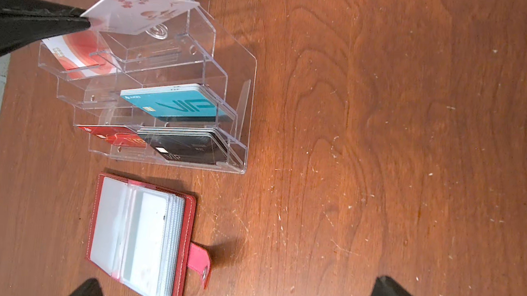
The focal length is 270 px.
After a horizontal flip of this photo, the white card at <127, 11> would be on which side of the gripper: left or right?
Right

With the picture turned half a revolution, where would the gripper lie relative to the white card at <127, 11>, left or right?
Left

